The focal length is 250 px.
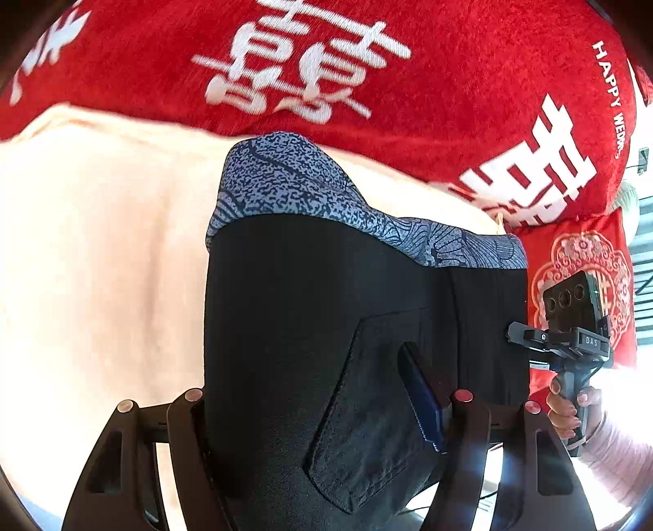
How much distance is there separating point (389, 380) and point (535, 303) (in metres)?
0.54

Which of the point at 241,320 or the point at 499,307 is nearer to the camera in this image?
the point at 241,320

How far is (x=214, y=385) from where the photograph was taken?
0.07 metres

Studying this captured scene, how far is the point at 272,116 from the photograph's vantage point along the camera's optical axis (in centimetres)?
24.0

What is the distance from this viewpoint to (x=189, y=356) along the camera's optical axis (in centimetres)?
19.3

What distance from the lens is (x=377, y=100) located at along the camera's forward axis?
0.22 meters

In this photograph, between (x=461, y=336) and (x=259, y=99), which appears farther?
(x=259, y=99)

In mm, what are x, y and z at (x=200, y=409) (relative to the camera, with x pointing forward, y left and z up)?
(67, 43, -46)

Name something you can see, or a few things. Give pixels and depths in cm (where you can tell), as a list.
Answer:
- red blanket (327, 61): 17.6 cm
- cream bedsheet (102, 266)
- red cushion (580, 262)

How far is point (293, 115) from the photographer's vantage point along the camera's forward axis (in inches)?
9.54

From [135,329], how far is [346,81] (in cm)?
31.2

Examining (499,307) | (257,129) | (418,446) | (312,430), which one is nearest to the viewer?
(312,430)

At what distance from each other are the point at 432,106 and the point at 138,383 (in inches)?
16.42

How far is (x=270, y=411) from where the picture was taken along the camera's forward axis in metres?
0.07

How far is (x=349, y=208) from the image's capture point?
9.8cm

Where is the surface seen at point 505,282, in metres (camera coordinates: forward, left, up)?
(0.183, -0.159, -0.008)

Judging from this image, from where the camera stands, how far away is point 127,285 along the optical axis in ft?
0.57

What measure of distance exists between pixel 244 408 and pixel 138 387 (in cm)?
18.4
